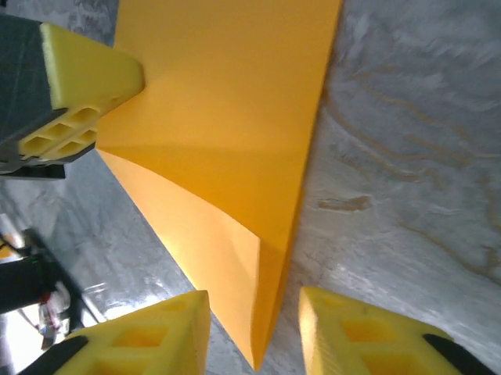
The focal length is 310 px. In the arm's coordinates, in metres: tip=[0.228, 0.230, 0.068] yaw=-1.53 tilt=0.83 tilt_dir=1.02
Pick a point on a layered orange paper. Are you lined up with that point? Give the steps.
Layered orange paper: pixel (206, 150)
Where the gripper would land if it went straight down: (338, 264)
Error right in the image ≈ -0.054 m
Error up in the image ≈ 0.053 m
Image right, in the arm's axes = (cos(yaw), sin(yaw)) = (cos(-1.53), sin(-1.53)) = (0.041, -0.999)
Image up, in the arm's axes = (-sin(yaw), cos(yaw)) = (0.999, 0.041)
Move = error right * image right + error up * image up = -0.054 * (0.041, -0.999) + 0.053 * (0.999, 0.041) = (0.051, 0.056) m
New position = tip + move = (0.228, 0.230) + (0.051, 0.056) = (0.279, 0.286) m
Distance to move = sqrt(0.051^2 + 0.056^2) = 0.076 m
Lined up (within 0.02 m)? 0.076 >= 0.02, so no
